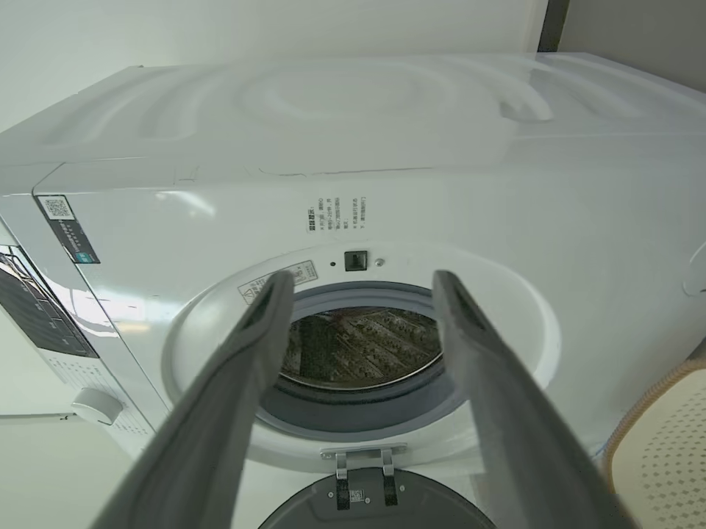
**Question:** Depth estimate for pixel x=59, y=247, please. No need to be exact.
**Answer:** 12 in, roughly.

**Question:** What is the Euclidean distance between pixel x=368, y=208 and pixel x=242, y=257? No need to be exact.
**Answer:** 5 in

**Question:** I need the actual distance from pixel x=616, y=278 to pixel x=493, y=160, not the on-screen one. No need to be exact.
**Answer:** I'd say 8 in.

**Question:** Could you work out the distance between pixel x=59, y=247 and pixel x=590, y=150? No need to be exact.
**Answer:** Straight line: 18 in.

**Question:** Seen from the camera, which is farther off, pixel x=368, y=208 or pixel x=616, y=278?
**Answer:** The farther one is pixel x=616, y=278.

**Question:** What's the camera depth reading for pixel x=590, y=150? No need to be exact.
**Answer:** Estimated at 12 in.

